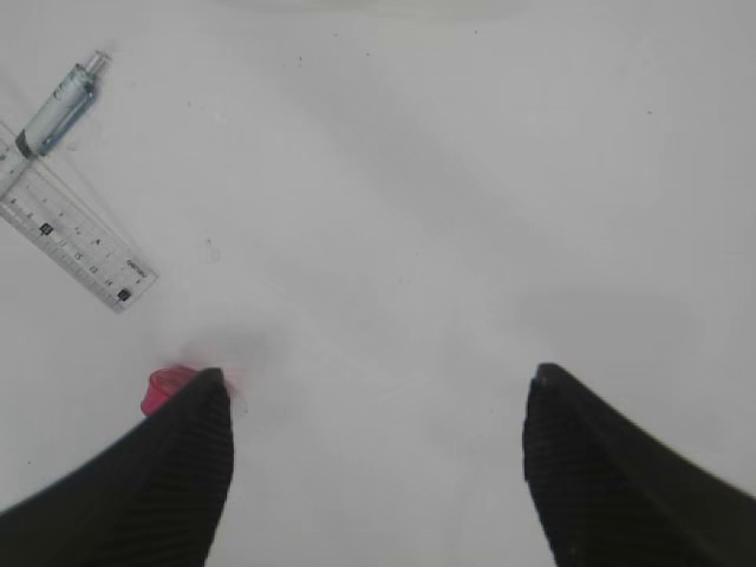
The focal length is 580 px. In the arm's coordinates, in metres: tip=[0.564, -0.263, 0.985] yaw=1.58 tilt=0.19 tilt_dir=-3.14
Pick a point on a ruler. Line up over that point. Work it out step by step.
Ruler: pixel (38, 207)
Spot straight below the gripper: (367, 224)
Offset right in the image ≈ -0.170 m
Offset up in the image ≈ 0.011 m
Image right, in the arm's axes = (cos(yaw), sin(yaw)) = (cos(1.58), sin(1.58)) = (-0.009, 1.000)
Image up, in the arm's axes = (-sin(yaw), cos(yaw)) = (-1.000, -0.009)
Move = offset right * image right + offset up * image up = -0.170 * (-0.009, 1.000) + 0.011 * (-1.000, -0.009) = (-0.009, -0.170) m
Goal = tip + move = (0.564, -0.263) + (-0.009, -0.170) = (0.555, -0.433) m
Distance to move = sqrt((-0.009)^2 + (-0.170)^2) = 0.170 m
Lined up already (within 0.02 m)? 0.170 >= 0.02, so no
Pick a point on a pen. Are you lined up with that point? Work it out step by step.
Pen: pixel (69, 99)
Spot straight below the gripper: (367, 224)
Offset right in the image ≈ -0.147 m
Offset up in the image ≈ 0.063 m
Image right, in the arm's axes = (cos(yaw), sin(yaw)) = (cos(1.58), sin(1.58)) = (-0.009, 1.000)
Image up, in the arm's axes = (-sin(yaw), cos(yaw)) = (-1.000, -0.009)
Move = offset right * image right + offset up * image up = -0.147 * (-0.009, 1.000) + 0.063 * (-1.000, -0.009) = (-0.062, -0.148) m
Goal = tip + move = (0.564, -0.263) + (-0.062, -0.148) = (0.502, -0.411) m
Distance to move = sqrt((-0.062)^2 + (-0.148)^2) = 0.160 m
Lined up (within 0.02 m)? 0.160 >= 0.02, so no
